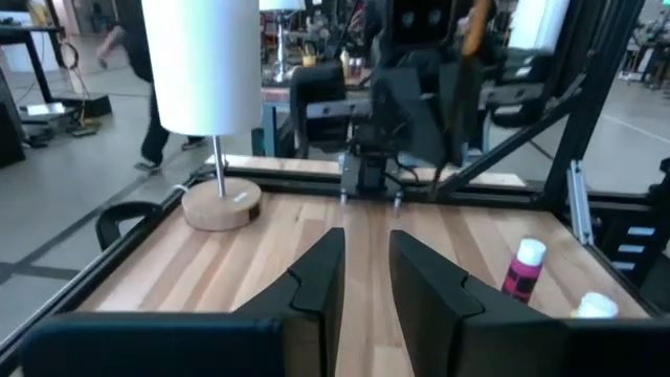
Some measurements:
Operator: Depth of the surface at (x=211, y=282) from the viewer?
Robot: That's 463 millimeters.
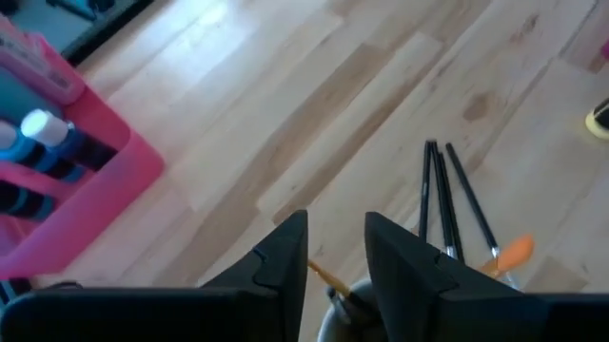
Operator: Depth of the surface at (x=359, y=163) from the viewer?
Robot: That's 310 millimeters.
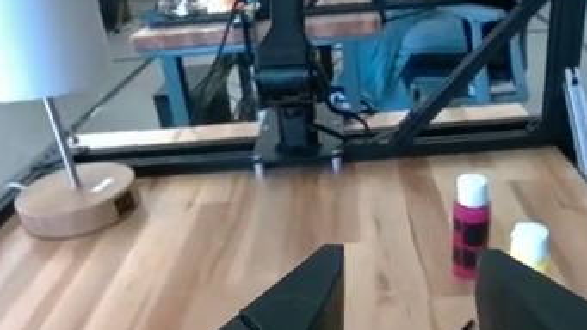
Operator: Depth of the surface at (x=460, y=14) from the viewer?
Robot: That's 1789 millimeters.
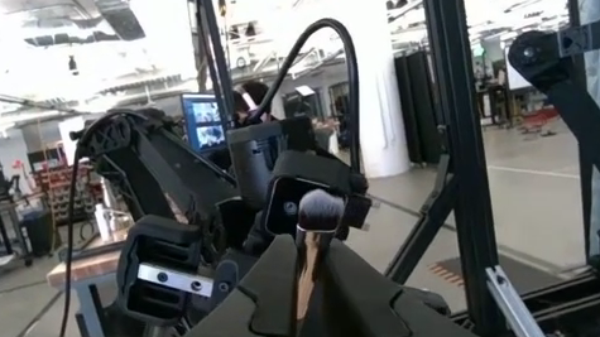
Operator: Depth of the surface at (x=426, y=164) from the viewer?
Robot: That's 5581 millimeters.
